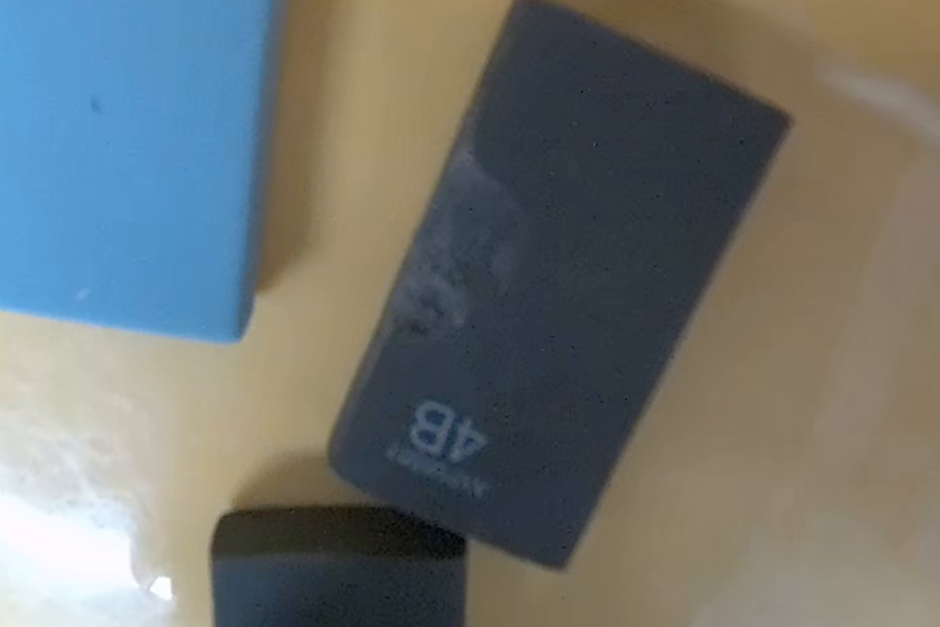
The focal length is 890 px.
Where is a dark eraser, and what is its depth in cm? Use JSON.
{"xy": [615, 153], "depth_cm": 7.3}
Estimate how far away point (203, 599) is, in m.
0.092
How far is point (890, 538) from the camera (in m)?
0.088
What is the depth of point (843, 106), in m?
0.079
